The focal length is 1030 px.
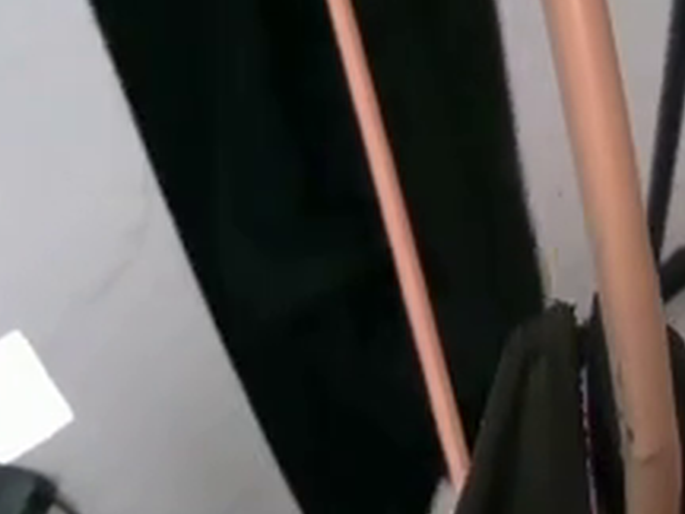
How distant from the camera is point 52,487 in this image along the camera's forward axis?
1.26 meters

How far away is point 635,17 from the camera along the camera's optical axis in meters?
1.49

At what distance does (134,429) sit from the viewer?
127.2 cm

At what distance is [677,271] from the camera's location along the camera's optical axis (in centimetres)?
125.1

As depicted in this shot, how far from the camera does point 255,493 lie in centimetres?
119.6

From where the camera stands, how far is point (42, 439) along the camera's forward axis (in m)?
1.30

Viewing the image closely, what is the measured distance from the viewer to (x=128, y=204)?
4.680 feet

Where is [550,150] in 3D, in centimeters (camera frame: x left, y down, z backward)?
(-28.9, -14.6, -139.6)

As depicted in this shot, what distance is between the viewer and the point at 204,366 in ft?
4.22

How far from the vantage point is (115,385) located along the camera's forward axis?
130.6cm
